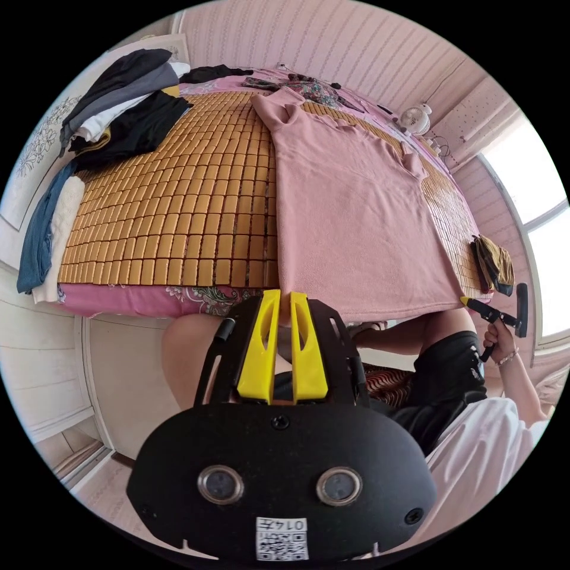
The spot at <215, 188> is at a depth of 26.3 centimeters.
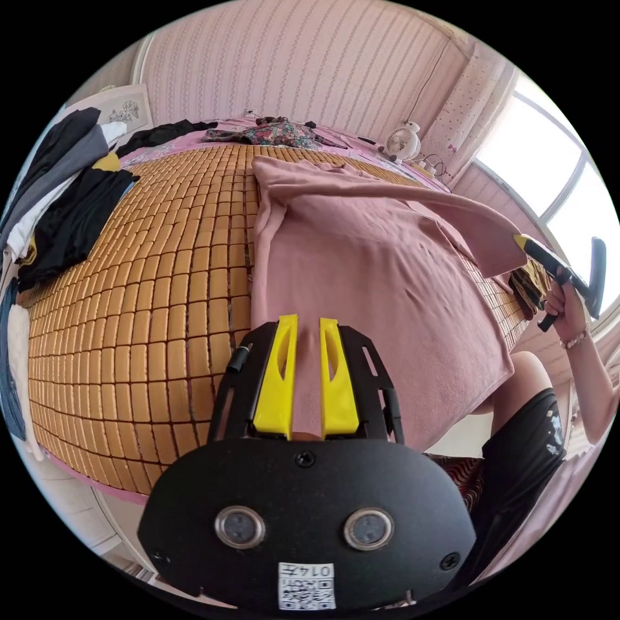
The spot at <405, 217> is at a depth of 42.7 centimeters.
